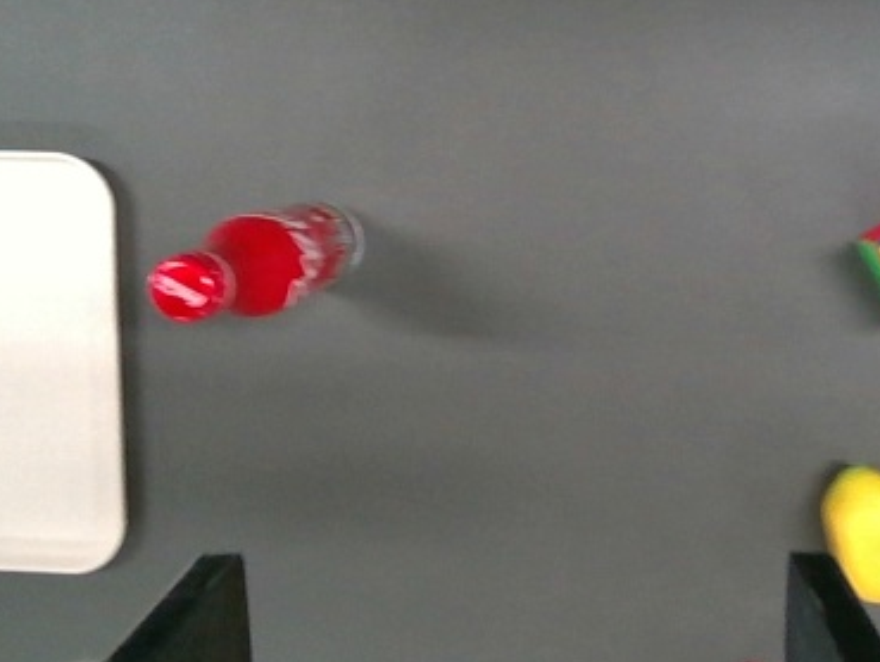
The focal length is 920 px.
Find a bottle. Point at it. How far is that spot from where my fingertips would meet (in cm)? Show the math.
Where the fingertips would meet: pixel (507, 571), depth ≈ 15.5 cm
Bottle: pixel (260, 265), depth ≈ 40.9 cm
Ahead = object depth - fingertip depth = 40.9 - 15.5 = 25.4 cm
Right of the fingertips ≈ -12.6 cm
Down from the fingertips ≈ -4.9 cm
Distance = sqrt(ahead^2 + right^2 + down^2) = sqrt(25.4^2 + (-12.6)^2 + (-4.9)^2) = 28.8 cm
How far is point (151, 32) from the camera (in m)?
0.546
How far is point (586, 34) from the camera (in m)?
0.544
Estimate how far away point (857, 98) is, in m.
0.544
